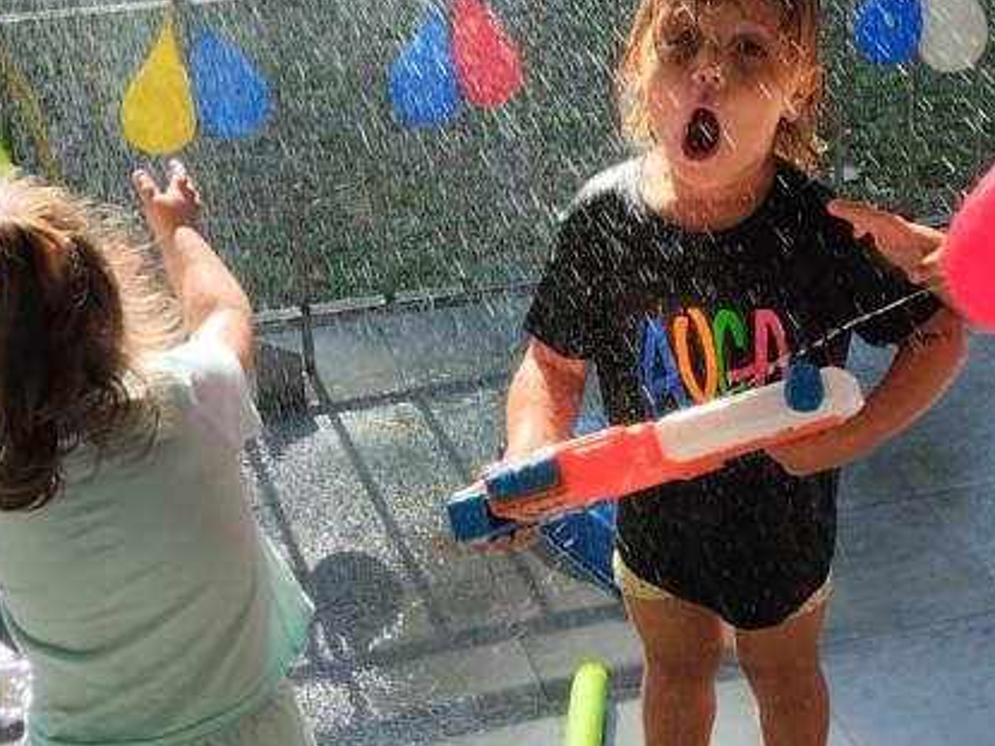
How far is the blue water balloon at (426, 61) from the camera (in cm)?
487.5
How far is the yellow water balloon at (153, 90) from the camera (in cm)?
456.6
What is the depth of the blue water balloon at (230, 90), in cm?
471.7
